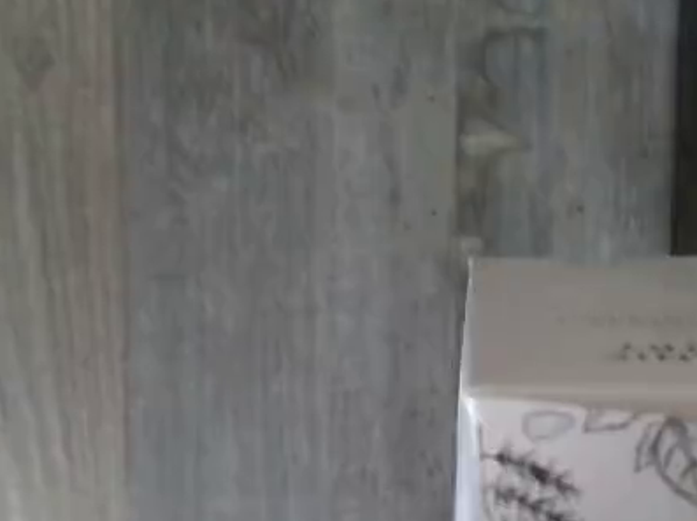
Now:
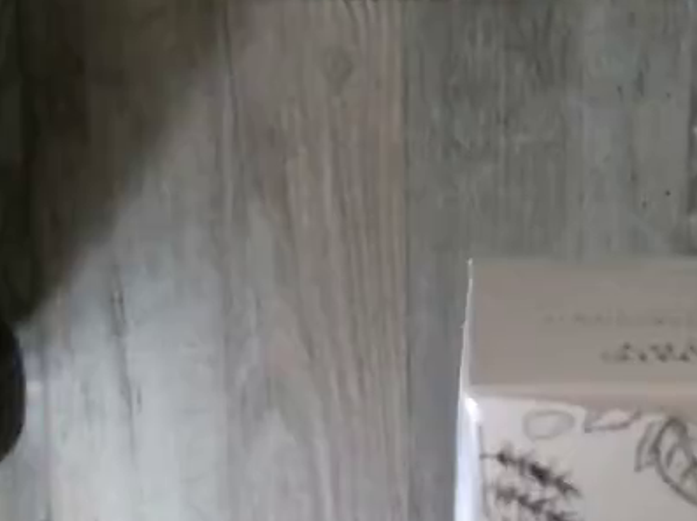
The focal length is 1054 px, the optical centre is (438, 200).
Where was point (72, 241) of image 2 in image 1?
out of view
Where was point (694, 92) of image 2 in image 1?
[460, 95]
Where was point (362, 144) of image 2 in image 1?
[66, 153]
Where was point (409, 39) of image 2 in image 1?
[123, 26]
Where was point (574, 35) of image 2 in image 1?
[321, 26]
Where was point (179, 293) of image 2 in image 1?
out of view
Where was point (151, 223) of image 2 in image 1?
out of view
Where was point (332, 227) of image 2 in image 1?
[29, 253]
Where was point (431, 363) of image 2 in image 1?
[154, 419]
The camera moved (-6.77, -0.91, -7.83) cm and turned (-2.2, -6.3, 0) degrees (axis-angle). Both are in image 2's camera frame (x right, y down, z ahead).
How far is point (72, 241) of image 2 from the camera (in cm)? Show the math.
In image 1: out of view, so can't triangulate
Estimated depth ≈ 55.5 cm
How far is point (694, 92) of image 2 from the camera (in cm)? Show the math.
In image 1: (460, 95)
Lens distortion: small
Corrected for the turn = (460, 95) rotated by (2.2, 6.3, 0) degrees = (577, 53)
Parallax in x = 577 - 694 = -117 px
Pixels from centre = 577 - 438 = 139 px
Depth = (focal length × move right - pixels from centre × move ahead) / parallax = (1054 × (-6.77) - 139 × (-7.83)) / (-117) = (-7135.58 - (-1088.37)) / (-117) = -6047.21 / (-117) = 51.7 cm
